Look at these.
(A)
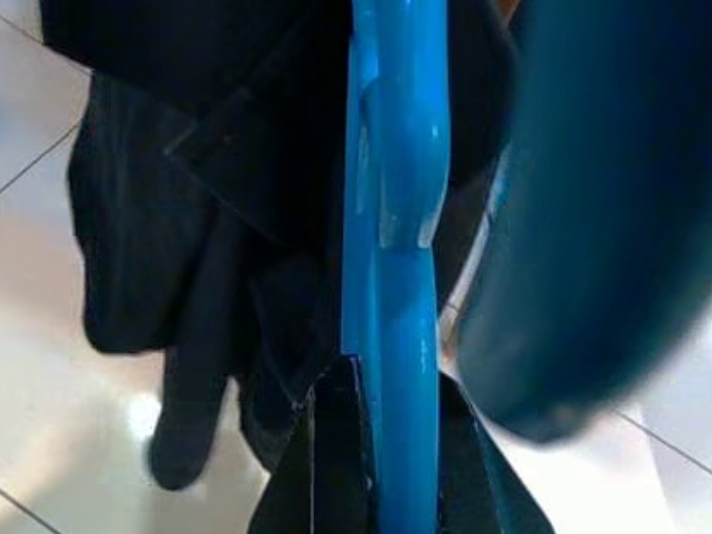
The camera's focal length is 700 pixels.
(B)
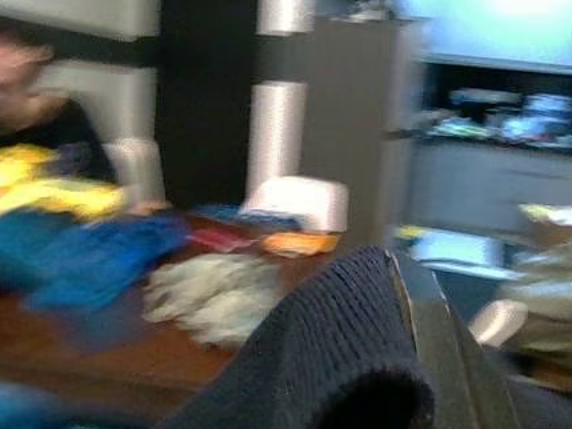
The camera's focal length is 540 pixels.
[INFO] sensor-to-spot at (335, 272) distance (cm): 8.5
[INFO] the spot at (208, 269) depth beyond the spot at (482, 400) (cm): 75.0
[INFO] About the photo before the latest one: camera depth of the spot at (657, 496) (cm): 93.1
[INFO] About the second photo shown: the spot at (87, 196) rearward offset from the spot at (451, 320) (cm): 86.8
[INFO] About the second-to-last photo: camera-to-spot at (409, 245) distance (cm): 7.3
